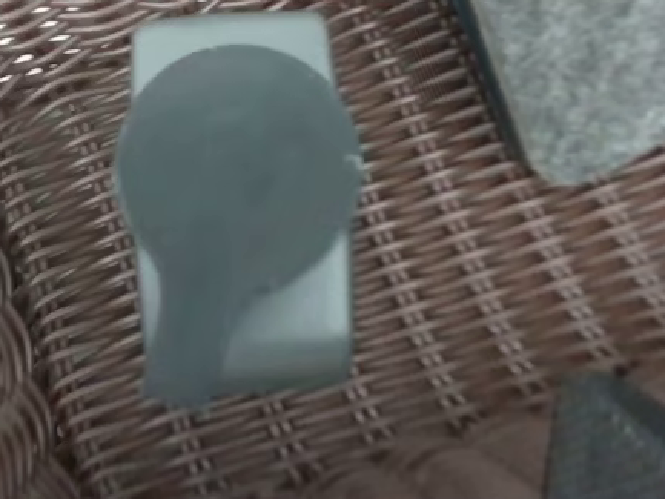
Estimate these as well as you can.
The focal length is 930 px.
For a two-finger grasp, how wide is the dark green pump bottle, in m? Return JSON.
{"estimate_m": 0.032}
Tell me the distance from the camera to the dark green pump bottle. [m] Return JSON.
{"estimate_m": 0.123}
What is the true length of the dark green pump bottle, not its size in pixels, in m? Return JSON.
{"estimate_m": 0.064}
